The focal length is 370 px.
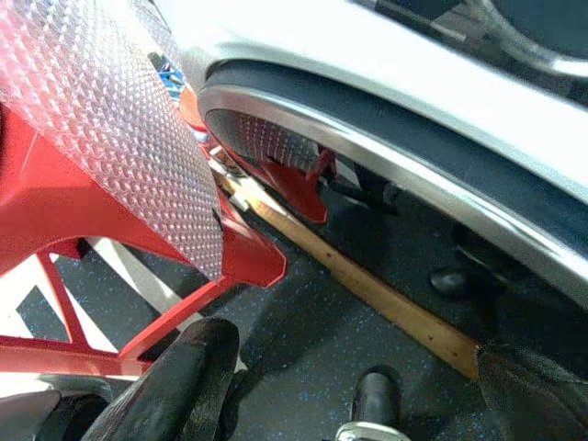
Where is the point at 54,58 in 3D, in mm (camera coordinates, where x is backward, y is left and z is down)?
(-191, 124, -82)

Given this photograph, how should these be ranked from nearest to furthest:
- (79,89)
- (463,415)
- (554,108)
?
(554,108)
(79,89)
(463,415)

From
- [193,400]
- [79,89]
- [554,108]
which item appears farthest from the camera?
[79,89]

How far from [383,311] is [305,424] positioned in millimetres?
214

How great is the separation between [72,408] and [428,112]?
37.7 cm

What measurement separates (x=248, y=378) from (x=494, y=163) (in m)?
0.57

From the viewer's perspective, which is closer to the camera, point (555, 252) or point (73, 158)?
point (555, 252)

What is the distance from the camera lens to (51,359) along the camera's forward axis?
40.9 cm

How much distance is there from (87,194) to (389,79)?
23.6 cm

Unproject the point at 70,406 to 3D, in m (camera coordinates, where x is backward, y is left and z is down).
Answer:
(-0.331, 0.201, 0.169)

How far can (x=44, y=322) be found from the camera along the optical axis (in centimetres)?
71.1

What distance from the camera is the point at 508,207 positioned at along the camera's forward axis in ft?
0.46

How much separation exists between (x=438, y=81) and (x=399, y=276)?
1.637 ft

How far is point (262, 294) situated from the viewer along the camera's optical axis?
653 millimetres

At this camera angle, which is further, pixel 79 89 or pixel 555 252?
pixel 79 89

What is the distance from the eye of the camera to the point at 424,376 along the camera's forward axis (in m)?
0.57

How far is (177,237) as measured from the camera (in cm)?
27.7

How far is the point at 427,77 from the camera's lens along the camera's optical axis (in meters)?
0.14

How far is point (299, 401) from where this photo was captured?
23.10 inches

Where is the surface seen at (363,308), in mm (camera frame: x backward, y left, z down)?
(-620, -114, 152)

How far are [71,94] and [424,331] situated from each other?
565 millimetres

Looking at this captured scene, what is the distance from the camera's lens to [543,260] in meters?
0.14

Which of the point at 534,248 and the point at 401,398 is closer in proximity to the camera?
the point at 534,248
